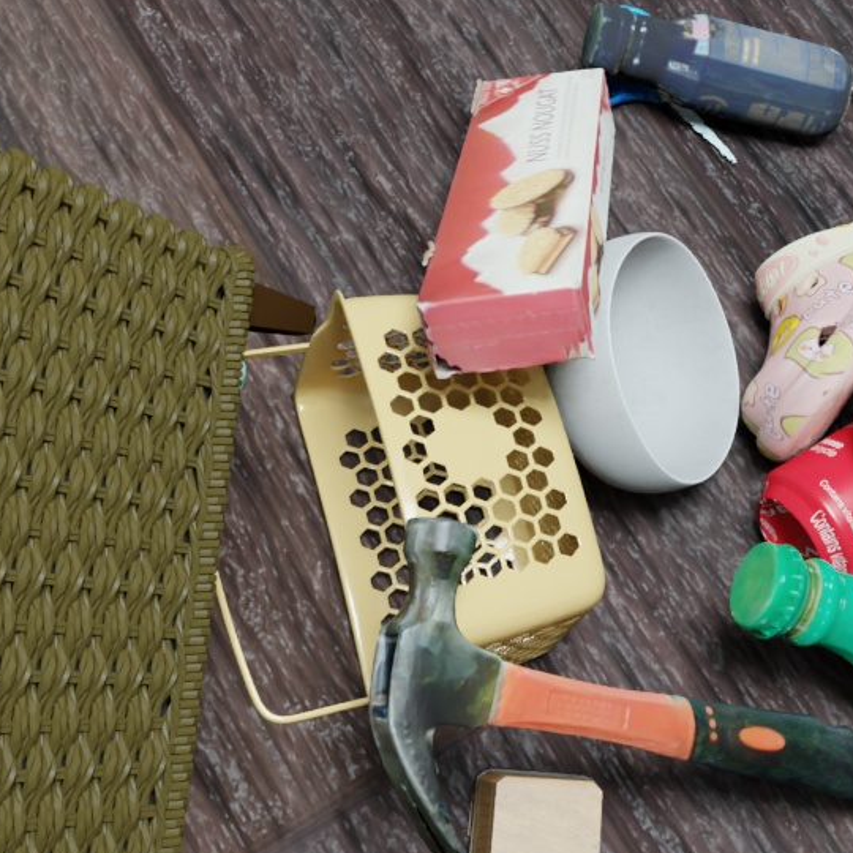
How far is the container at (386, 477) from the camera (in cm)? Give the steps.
Opposite edges: (388, 296), (517, 663)
Physical span: about 18.6 cm
Apparent span = sqrt((517 - 388)^2 + (663 - 296)^2) = 389 px
Focal length: about 1450 px
Distance from the camera = focal length * physical span / apparent span = 1450 * 18.6 / 389 = 69.3 cm
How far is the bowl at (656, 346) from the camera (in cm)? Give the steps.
Opposite edges: (644, 231), (644, 494)
Physical span: about 13.7 cm
Apparent span = 494 - 231 = 263 px
Distance from the camera = focal length * physical span / apparent span = 1450 * 13.7 / 263 = 75.5 cm
